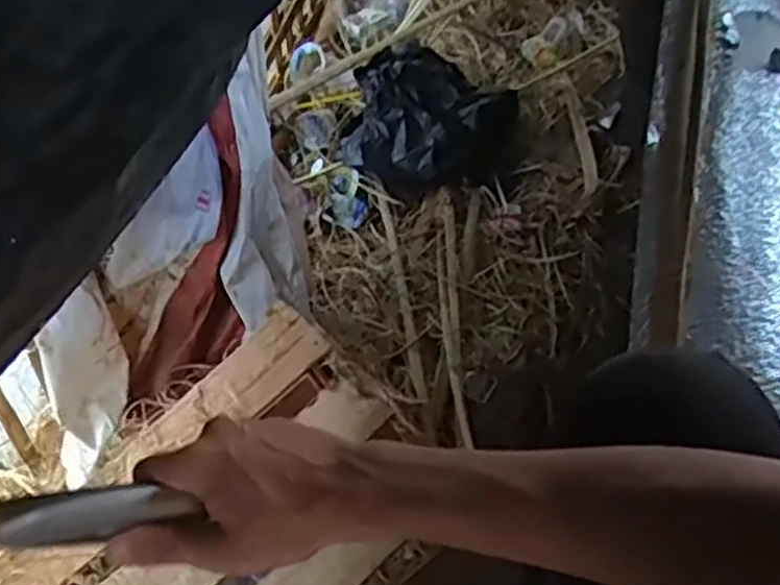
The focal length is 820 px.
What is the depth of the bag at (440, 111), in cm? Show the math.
Endpoints: (353, 71), (508, 148)
Physical size ≈ 33.2 cm
Apparent size = √((508 − 353)² + (148 − 71)²) = 173 px
Distance from the camera = focal length × physical size / apparent size = 820 × 33.2 / 173 = 157.4 cm
